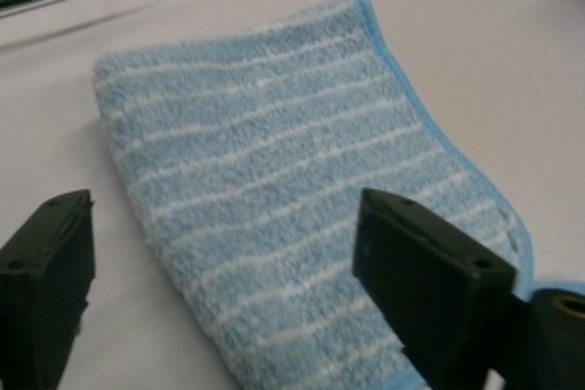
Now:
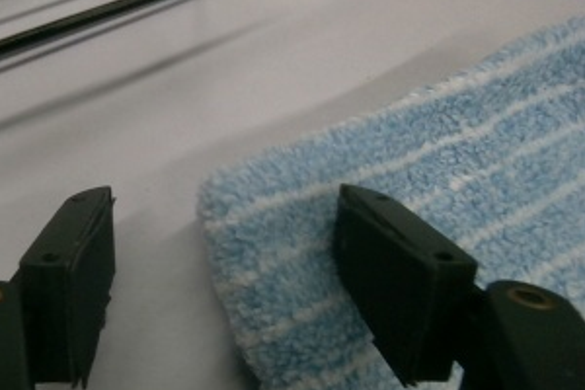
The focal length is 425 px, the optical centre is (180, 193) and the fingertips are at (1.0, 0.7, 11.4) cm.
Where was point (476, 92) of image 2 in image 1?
[277, 33]
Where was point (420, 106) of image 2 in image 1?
[240, 38]
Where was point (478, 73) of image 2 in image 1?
[279, 22]
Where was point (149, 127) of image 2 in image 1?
[69, 62]
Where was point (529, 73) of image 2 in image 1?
[313, 27]
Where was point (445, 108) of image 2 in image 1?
[257, 41]
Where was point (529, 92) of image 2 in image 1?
[315, 39]
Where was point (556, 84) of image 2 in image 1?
[333, 36]
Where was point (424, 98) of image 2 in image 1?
[243, 33]
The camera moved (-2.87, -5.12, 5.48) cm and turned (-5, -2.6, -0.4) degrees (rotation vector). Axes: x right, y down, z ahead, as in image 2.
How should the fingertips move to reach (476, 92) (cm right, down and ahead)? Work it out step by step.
Match in image 1: (277, 33)
Lens distortion: small
With the camera's turn undone = (277, 33) rotated by (5, 2.6, 0.4) degrees = (303, -12)
Parallax in x = 303 − 476 = -173 px
Pixels from centre = 303 − 180 = 123 px
Depth = (focal length × move right − pixels from centre × move ahead) / parallax = (425 × (-2.87) − 123 × 5.48) / (-173) = (-1219.75 − 674.04) / (-173) = -1893.79 / (-173) = 10.9 cm
Right of the camera = (x − centre x) × depth / focal length = (476 − 180) × 10.9 / 425 = 7.6 cm
Down from the camera = (y − centre y) × depth / focal length = (92 − 193) × 10.9 / 425 = -2.6 cm
From the fingertips = (right, down, depth) − fingertips = (7.6, -2.6, 10.9) − (1.0, 0.7, 11.4) = (6.6, -3.3, -0.5) cm
Between the fingers? no
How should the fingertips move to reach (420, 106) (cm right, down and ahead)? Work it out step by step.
Match in image 1: (240, 38)
Lens distortion: small
With the camera's turn undone = (240, 38) rotated by (5, 2.6, 0.4) degrees = (264, -6)
Parallax in x = 264 − 420 = -156 px
Pixels from centre = 264 − 180 = 84 px
Depth = (focal length × move right − pixels from centre × move ahead) / parallax = (425 × (-2.87) − 84 × 5.48) / (-156) = (-1219.75 − 460.32) / (-156) = -1680.07 / (-156) = 10.8 cm
Right of the camera = (x − centre x) × depth / focal length = (420 − 180) × 10.8 / 425 = 6.1 cm
Down from the camera = (y − centre y) × depth / focal length = (106 − 193) × 10.8 / 425 = -2.2 cm
From the fingertips = (right, down, depth) − fingertips = (6.1, -2.2, 10.8) − (1.0, 0.7, 11.4) = (5.1, -2.9, -0.6) cm
Between the fingers? no
